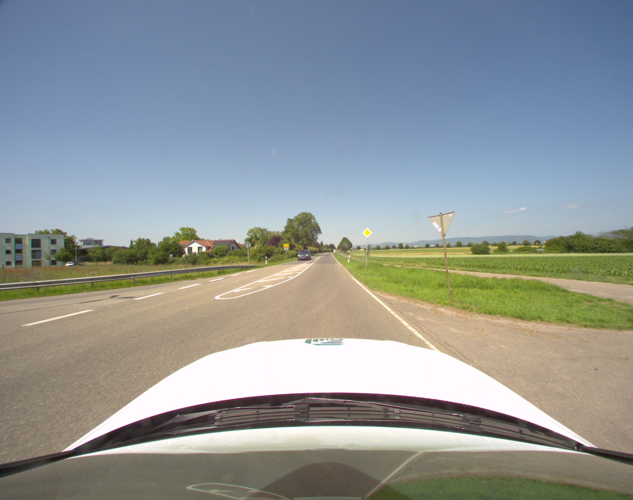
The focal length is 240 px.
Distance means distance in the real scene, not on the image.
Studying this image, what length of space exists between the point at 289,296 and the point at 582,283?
1442cm

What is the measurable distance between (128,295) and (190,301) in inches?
170

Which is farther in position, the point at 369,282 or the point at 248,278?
the point at 248,278

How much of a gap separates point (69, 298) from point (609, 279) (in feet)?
84.3

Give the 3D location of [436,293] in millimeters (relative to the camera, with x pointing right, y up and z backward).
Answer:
(3795, -1447, -7777)

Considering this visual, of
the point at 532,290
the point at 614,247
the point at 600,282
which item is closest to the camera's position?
the point at 532,290

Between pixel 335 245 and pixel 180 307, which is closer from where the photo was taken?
pixel 180 307

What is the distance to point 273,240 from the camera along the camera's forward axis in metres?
56.4

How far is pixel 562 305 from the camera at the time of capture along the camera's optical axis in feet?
22.2

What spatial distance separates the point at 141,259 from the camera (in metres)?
62.3

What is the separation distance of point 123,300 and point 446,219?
1188 cm

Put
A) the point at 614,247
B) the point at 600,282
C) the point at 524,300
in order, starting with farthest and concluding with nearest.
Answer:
the point at 614,247 → the point at 600,282 → the point at 524,300

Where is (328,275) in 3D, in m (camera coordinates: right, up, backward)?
(0.50, -1.66, -15.06)

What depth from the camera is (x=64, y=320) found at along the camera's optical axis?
6.09m

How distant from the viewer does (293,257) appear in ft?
167

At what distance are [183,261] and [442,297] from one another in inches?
2491

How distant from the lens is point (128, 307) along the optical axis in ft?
24.3

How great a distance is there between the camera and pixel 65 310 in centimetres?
754

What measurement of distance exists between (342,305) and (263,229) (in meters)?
60.2

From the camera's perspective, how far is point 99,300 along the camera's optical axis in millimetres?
9283

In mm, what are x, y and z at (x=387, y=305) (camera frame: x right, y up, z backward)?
(1851, -1557, -6573)

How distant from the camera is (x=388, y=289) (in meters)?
8.68

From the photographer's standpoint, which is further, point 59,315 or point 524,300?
point 524,300
